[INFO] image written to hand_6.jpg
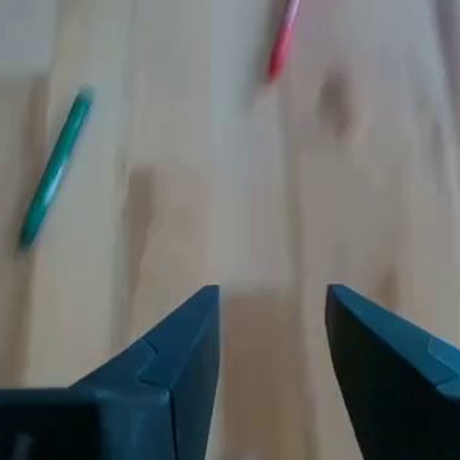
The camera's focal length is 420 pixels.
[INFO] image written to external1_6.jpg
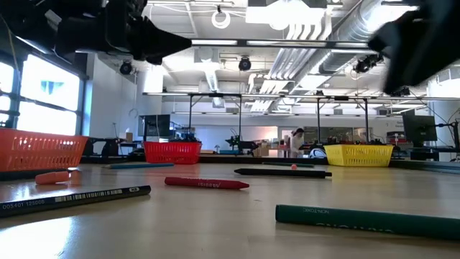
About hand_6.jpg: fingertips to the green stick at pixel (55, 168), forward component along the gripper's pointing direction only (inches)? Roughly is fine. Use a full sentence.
The approach depth from the fingertips to the green stick at pixel (55, 168) is about 4 in.
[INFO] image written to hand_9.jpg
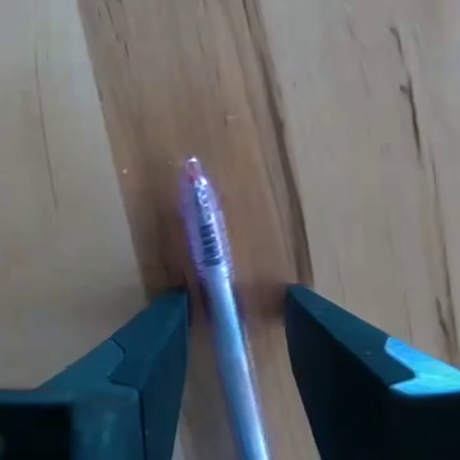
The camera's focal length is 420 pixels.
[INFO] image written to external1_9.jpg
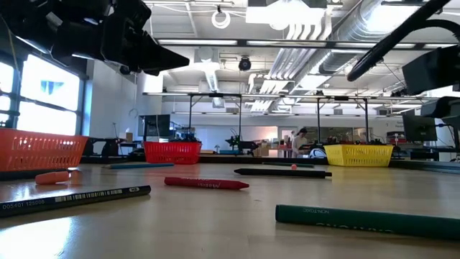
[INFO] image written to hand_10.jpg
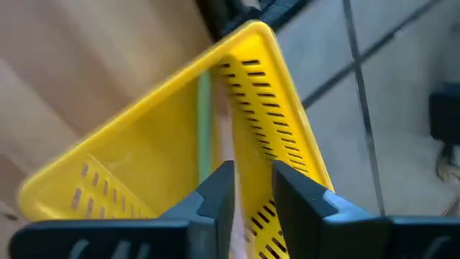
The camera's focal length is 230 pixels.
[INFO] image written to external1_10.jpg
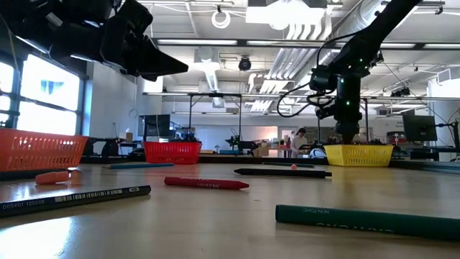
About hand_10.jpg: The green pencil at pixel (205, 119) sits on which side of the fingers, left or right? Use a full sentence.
The green pencil at pixel (205, 119) lies to the gripper's left.
